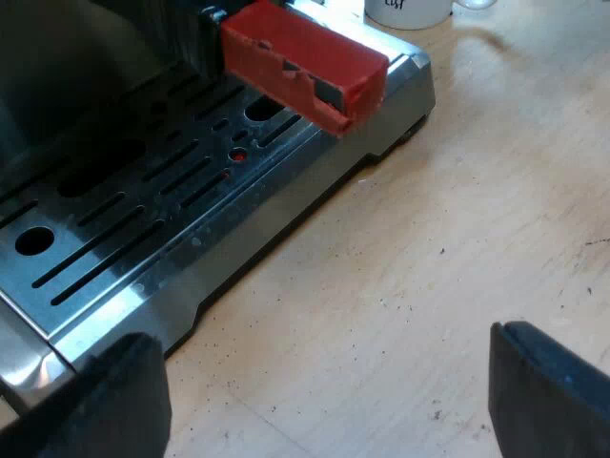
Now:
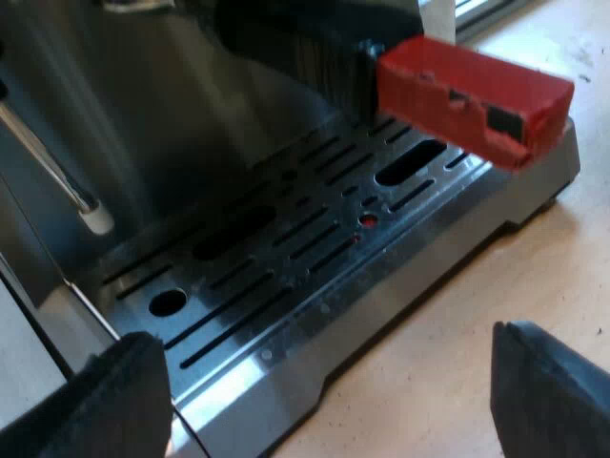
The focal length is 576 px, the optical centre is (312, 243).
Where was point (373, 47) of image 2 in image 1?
[215, 14]
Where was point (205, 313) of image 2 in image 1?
[75, 250]
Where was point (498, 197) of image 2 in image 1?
[359, 132]
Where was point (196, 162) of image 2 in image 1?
[58, 93]
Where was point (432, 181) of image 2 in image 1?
[299, 117]
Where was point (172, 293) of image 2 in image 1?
[38, 231]
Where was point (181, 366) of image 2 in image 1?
[52, 304]
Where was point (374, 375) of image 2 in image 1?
[246, 299]
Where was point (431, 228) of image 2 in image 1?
[297, 162]
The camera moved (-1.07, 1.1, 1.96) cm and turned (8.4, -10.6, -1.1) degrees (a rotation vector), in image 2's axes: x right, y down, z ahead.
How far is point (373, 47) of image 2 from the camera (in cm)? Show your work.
Match in image 1: (215, 14)
Lens distortion: small
Corrected for the turn = (215, 14) rotated by (-8.4, 10.6, 1.1) degrees = (328, 109)
Disparity in y = 109 - 47 = 62 px
Pixels from centre = 109 - 243 = -134 px
Depth = (focal length × move down - pixels from centre × move ahead) / disparity = (576 × 1.1 - (-134) × 1.96) / 62 = (633.6 - (-262.64)) / 62 = 896.24 / 62 = 14.5 cm
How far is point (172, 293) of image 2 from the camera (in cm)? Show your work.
Match in image 1: (38, 231)
Lens distortion: small
Corrected for the turn = (38, 231) rotated by (-8.4, 10.6, 1.1) degrees = (158, 310)
Disparity in y = 310 - 293 = 17 px
Pixels from centre = 310 - 243 = 67 px
Depth = (focal length × move down - pixels from centre × move ahead) / disparity = (576 × 1.1 - 67 × 1.96) / 17 = (633.6 - 131.32) / 17 = 502.28 / 17 = 29.5 cm
